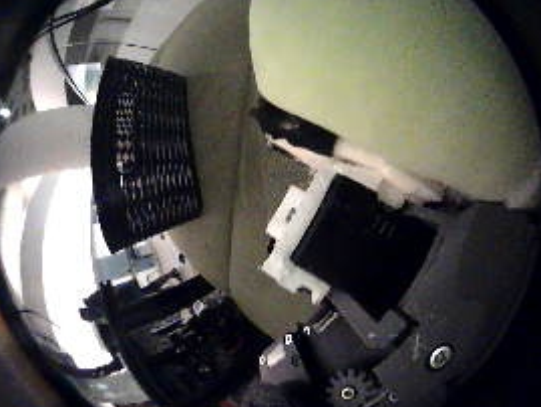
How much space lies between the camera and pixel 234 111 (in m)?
0.154

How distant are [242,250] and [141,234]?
0.131 metres

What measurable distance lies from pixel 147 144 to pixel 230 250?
0.613 feet

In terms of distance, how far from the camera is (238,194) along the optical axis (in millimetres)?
176

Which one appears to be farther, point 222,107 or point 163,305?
point 163,305

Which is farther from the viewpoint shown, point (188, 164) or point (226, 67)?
point (188, 164)

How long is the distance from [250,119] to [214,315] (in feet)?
2.259

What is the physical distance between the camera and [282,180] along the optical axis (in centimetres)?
13.5

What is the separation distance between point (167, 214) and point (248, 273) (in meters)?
0.134

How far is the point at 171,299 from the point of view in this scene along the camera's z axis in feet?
1.010

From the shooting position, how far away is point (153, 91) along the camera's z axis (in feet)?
0.468

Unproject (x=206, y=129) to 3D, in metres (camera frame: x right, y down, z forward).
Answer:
(-0.094, -0.105, 0.192)

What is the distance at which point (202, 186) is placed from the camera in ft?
0.732

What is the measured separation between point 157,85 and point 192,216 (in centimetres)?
21.0

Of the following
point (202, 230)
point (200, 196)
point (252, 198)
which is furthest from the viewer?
point (202, 230)

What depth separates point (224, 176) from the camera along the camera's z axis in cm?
18.7

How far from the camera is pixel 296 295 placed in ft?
0.511

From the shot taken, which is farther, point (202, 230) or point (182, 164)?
point (202, 230)

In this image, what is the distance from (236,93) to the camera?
0.481ft

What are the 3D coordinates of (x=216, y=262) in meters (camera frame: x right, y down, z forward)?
(-0.098, 0.110, 0.260)

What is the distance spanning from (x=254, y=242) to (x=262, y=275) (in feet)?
0.149

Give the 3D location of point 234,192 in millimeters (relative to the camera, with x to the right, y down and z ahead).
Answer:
(-45, -13, 183)

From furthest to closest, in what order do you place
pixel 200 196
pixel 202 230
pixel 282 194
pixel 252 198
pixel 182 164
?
pixel 202 230 → pixel 200 196 → pixel 182 164 → pixel 252 198 → pixel 282 194
